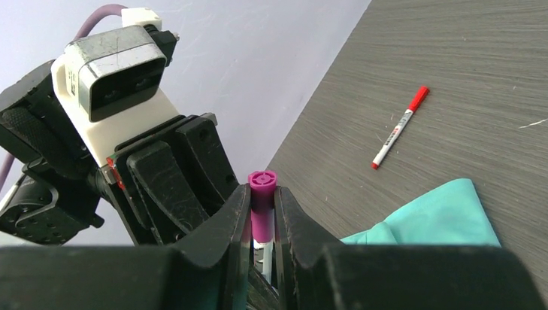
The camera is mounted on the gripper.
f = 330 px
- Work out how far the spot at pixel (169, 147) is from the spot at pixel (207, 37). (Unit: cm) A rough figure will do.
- 53 centimeters
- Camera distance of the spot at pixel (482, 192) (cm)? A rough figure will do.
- 36 centimeters
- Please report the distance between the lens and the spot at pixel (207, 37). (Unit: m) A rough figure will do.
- 0.65 meters
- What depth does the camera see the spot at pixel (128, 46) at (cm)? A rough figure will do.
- 16 centimeters
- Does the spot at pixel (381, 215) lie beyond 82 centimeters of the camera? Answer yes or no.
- No
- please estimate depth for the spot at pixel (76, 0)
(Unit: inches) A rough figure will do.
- 21 inches
